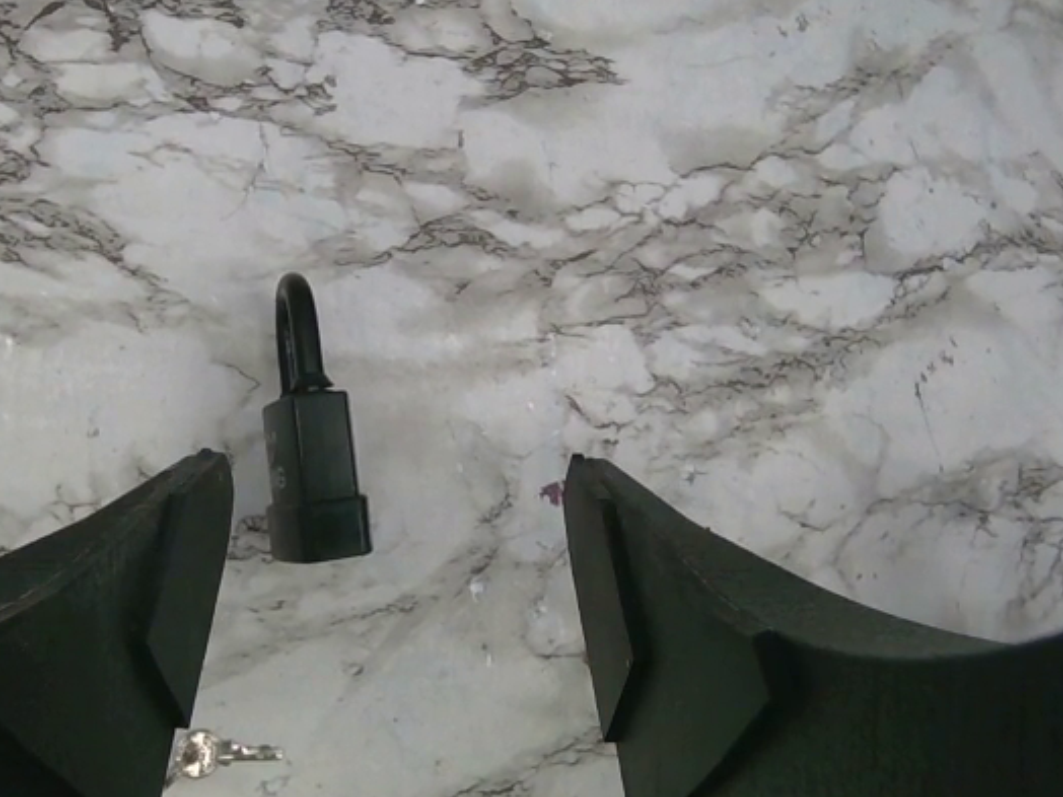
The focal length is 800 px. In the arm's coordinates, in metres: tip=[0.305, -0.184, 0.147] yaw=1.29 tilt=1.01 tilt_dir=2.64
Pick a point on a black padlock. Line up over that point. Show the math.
Black padlock: at (319, 524)
Spot straight below the gripper: (311, 471)
Offset right in the picture ~ 0.003 m
Offset up in the picture ~ -0.016 m
Picture right, in the arm's axes = (cos(yaw), sin(yaw)) = (cos(1.29), sin(1.29)) = (0.277, 0.961)
Picture up, in the arm's axes = (-sin(yaw), cos(yaw)) = (-0.961, 0.277)
Move = offset right * picture right + offset up * picture up = 0.003 * (0.277, 0.961) + (-0.016) * (-0.961, 0.277) = (0.016, -0.002) m
Goal = tip + move = (0.305, -0.184) + (0.016, -0.002) = (0.321, -0.186) m
Distance to move = sqrt(0.016**2 + (-0.002)**2) = 0.016 m
Lined up already (within 0.02 m)? 0.016 < 0.02, so yes
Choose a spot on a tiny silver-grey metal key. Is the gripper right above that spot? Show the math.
Tiny silver-grey metal key: at (197, 751)
Spot straight below the gripper: (311, 471)
Offset right in the picture ~ -0.029 m
Offset up in the picture ~ -0.092 m
Picture right, in the arm's axes = (cos(yaw), sin(yaw)) = (cos(1.29), sin(1.29)) = (0.277, 0.961)
Picture up, in the arm's axes = (-sin(yaw), cos(yaw)) = (-0.961, 0.277)
Move = offset right * picture right + offset up * picture up = -0.029 * (0.277, 0.961) + (-0.092) * (-0.961, 0.277) = (0.080, -0.053) m
Goal = tip + move = (0.305, -0.184) + (0.080, -0.053) = (0.385, -0.237) m
Distance to move = sqrt(0.080**2 + (-0.053)**2) = 0.096 m
Lined up (within 0.02 m)? 0.096 >= 0.02, so no
